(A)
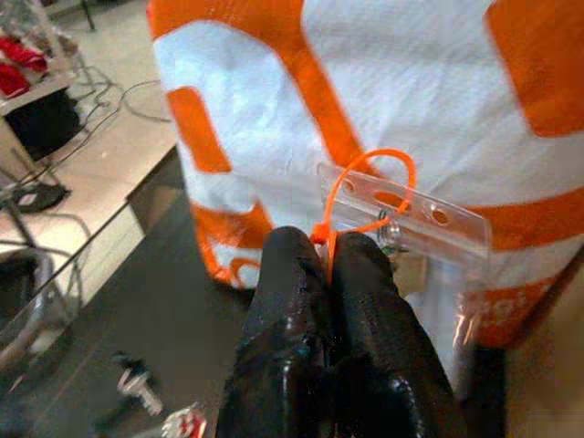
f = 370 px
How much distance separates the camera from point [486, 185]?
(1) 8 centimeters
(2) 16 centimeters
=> 2
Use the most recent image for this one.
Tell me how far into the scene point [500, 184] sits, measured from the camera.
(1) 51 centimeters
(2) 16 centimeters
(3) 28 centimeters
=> 2
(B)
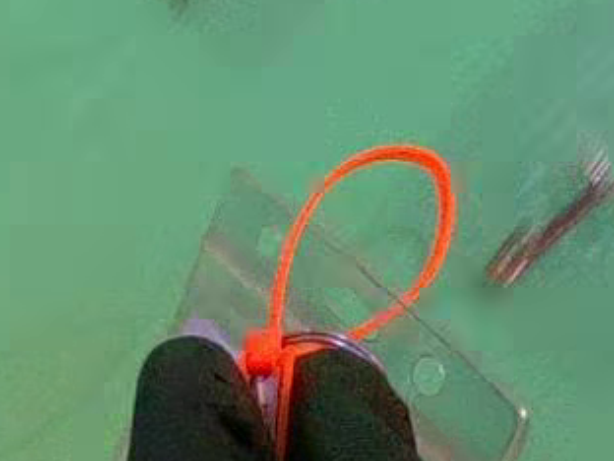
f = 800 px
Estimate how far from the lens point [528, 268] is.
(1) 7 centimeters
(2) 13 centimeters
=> 2
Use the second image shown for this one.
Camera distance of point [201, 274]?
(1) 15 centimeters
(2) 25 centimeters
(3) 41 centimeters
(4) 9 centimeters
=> 1
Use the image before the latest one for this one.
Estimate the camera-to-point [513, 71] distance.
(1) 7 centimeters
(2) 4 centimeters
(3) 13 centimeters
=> 3
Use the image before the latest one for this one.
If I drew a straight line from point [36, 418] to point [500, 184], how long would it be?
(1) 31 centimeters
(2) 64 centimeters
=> 1
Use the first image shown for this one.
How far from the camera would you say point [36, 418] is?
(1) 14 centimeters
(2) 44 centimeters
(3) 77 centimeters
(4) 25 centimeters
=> 4
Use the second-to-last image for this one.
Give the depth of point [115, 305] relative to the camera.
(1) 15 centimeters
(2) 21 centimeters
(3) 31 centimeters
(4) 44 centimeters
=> 3
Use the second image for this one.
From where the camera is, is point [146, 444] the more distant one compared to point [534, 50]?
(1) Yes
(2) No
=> 2
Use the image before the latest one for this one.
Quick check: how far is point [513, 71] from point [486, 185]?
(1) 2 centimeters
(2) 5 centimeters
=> 2
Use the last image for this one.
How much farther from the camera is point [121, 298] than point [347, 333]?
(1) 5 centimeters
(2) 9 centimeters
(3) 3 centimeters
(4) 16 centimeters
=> 3
